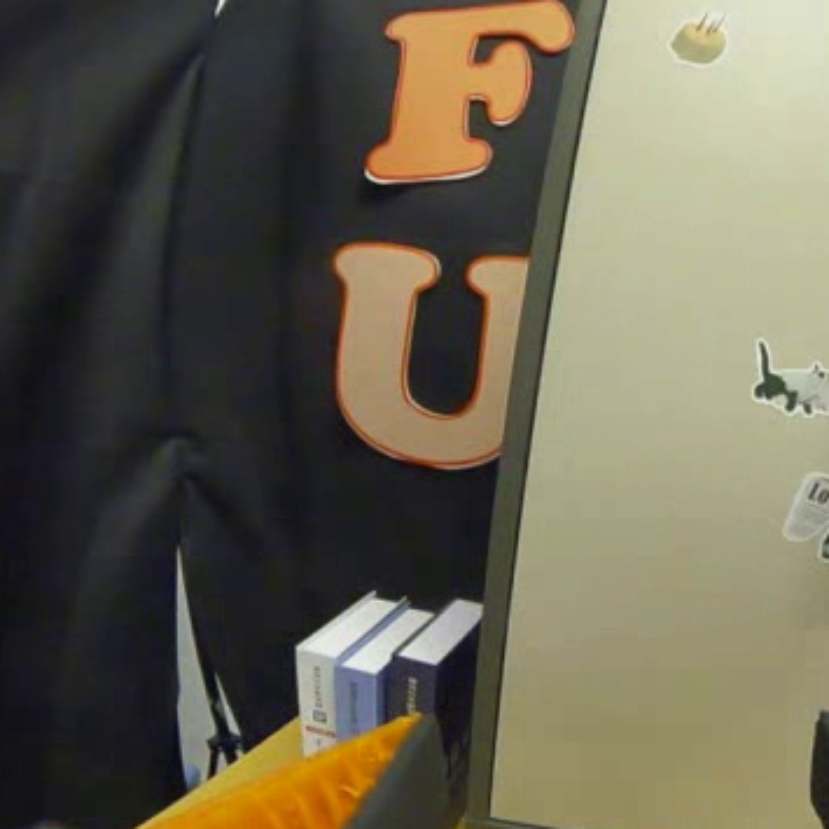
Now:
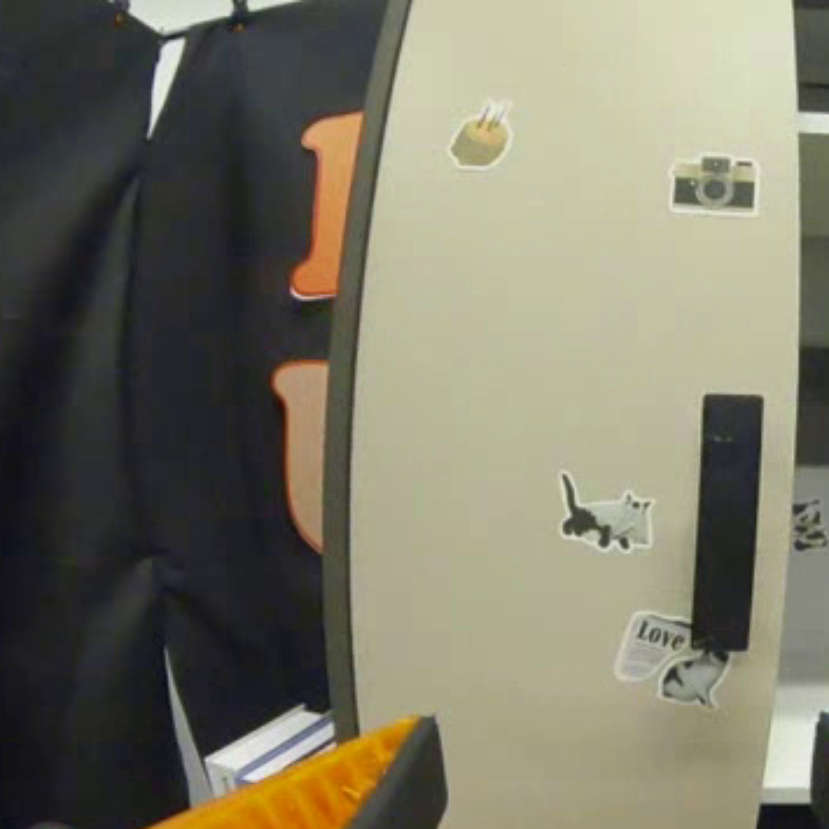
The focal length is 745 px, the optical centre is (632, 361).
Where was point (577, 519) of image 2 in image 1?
[769, 384]
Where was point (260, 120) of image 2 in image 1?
[336, 8]
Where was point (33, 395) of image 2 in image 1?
[78, 265]
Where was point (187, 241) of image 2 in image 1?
[249, 123]
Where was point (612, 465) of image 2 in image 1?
[802, 339]
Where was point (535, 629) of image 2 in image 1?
[711, 488]
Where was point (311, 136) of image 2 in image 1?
[397, 27]
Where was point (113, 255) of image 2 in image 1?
[170, 130]
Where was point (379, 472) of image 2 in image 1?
[576, 332]
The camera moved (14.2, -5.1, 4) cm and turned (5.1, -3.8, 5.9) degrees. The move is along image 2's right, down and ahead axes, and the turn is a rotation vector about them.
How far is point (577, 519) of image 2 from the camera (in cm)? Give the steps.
Same point in image 1: (769, 384)
Lens distortion: too large to triangulate
Estimated depth ~ 39.6 cm
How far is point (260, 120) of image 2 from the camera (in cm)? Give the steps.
Same point in image 1: (336, 8)
Lens distortion: too large to triangulate
Estimated depth ~ 102.6 cm
